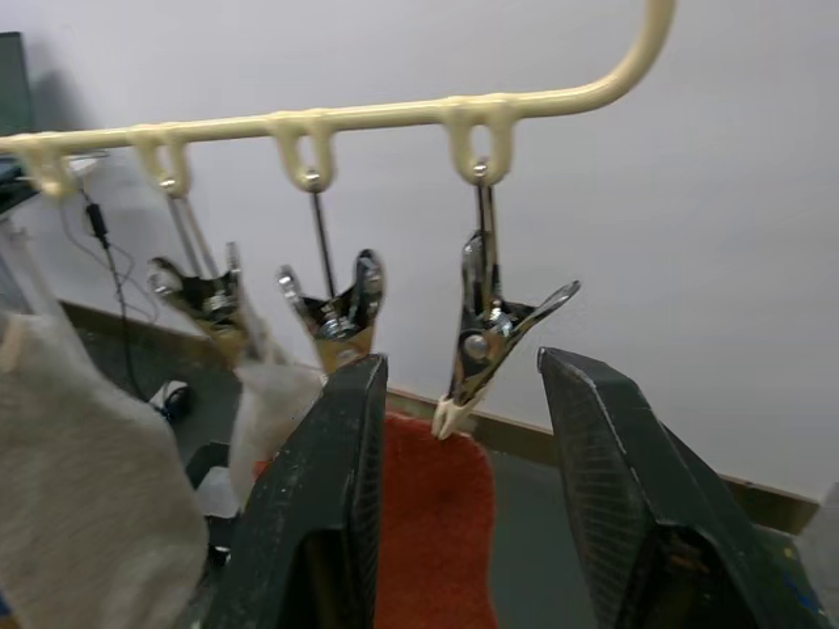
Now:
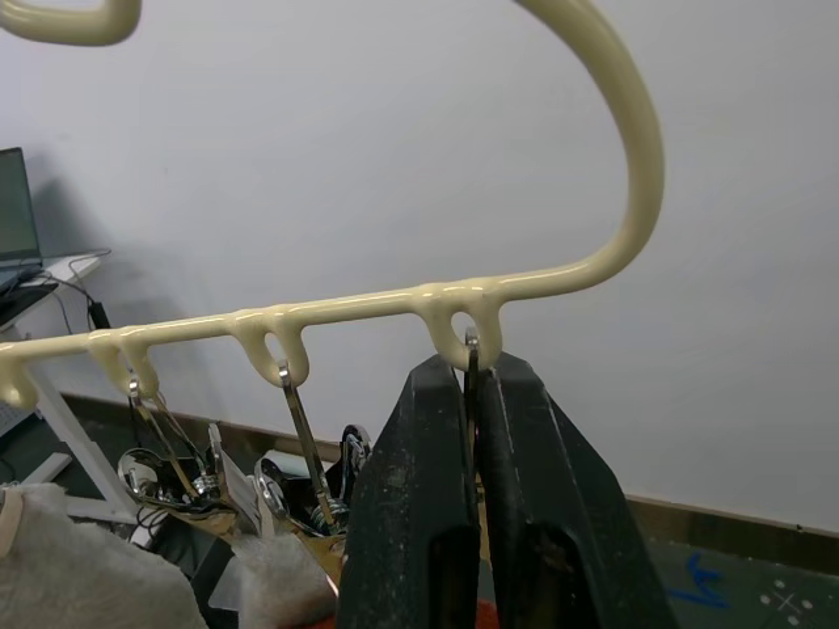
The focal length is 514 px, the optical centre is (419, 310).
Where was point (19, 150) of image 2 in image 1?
[17, 34]
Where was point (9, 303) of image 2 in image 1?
[5, 194]
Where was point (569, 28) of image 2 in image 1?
moved
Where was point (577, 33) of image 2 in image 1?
moved
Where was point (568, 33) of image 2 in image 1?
moved
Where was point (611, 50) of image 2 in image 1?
out of view
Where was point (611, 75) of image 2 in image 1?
out of view
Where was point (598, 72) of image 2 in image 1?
out of view
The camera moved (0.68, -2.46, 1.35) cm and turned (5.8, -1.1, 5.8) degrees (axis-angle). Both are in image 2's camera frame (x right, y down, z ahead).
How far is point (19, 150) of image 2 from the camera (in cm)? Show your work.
Same point in image 1: (17, 34)
Lens distortion: small
With the camera's turn undone = (17, 34) rotated by (-5.8, 1.1, -5.8) degrees = (28, 139)
Shift in y = 139 − 150 = -11 px
Pixels from centre = 139 − 310 = -171 px
Depth = (focal length × move down − pixels from centre × move ahead) ÷ shift = (514 × (-2.46) − (-171) × 1.35) ÷ (-11) = (-1264.44 − (-230.85)) ÷ (-11) = -1033.59 ÷ (-11) = 94.0 cm
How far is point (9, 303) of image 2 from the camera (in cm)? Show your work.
Same point in image 1: (5, 194)
Lens distortion: small
With the camera's turn undone = (5, 194) rotated by (-5.8, 1.1, -5.8) degrees = (20, 289)
Shift in y = 289 − 303 = -14 px
Pixels from centre = 289 − 310 = -21 px
Depth = (focal length × move down − pixels from centre × move ahead) ÷ shift = (514 × (-2.46) − (-21) × 1.35) ÷ (-14) = (-1264.44 − (-28.35)) ÷ (-14) = -1236.09 ÷ (-14) = 88.3 cm
